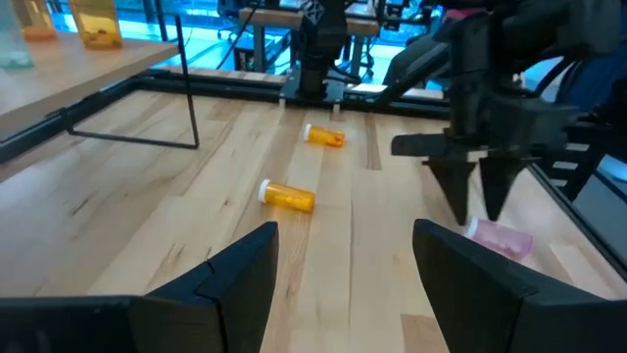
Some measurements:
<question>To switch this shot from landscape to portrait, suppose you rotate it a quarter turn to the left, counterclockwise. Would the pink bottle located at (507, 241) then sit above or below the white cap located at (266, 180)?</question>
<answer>Above.</answer>
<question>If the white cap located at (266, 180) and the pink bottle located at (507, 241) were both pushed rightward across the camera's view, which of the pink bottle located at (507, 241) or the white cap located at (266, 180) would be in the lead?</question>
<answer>The pink bottle.</answer>
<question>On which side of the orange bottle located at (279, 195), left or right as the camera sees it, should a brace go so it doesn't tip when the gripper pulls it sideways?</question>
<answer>Right.</answer>
